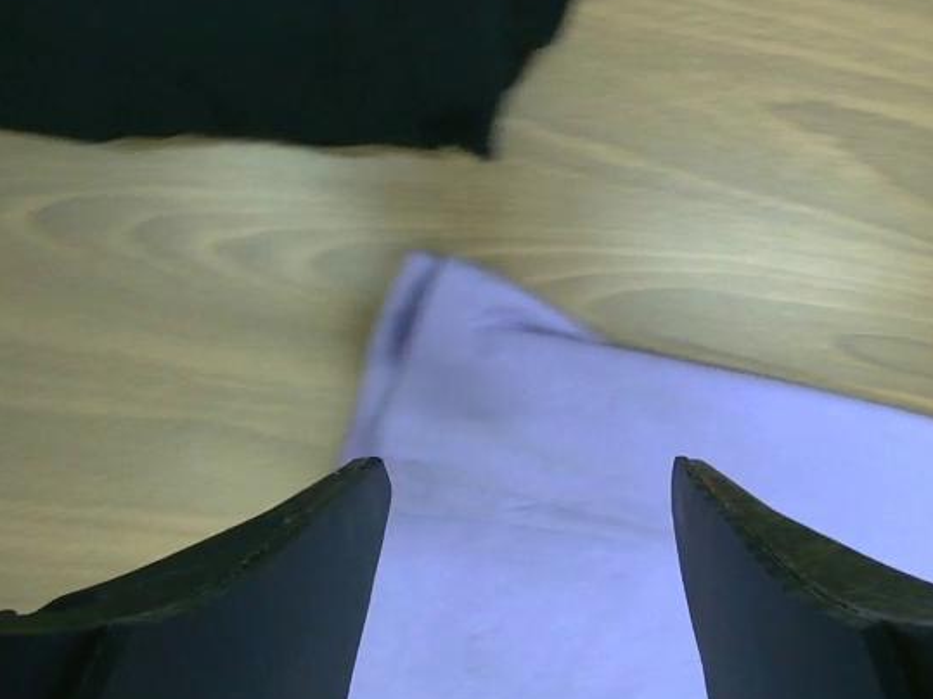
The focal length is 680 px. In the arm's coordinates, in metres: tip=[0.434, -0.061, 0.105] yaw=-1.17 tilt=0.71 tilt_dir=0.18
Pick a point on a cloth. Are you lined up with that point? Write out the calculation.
Cloth: pixel (528, 668)
Going straight down, the gripper lands at: (492, 395)
Gap right in the image: about 0.011 m
Gap up in the image: about -0.110 m
Image right, in the arm's axes = (cos(yaw), sin(yaw)) = (cos(-1.17), sin(-1.17)) = (0.390, -0.921)
Image up, in the arm's axes = (-sin(yaw), cos(yaw)) = (0.921, 0.390)
Move = gap right * image right + gap up * image up = 0.011 * (0.390, -0.921) + (-0.110) * (0.921, 0.390) = (-0.097, -0.053) m
Goal = tip + move = (0.434, -0.061) + (-0.097, -0.053) = (0.337, -0.114) m
Distance to move = sqrt((-0.097)^2 + (-0.053)^2) = 0.111 m
Lined up (within 0.02 m)? 0.111 >= 0.02, so no
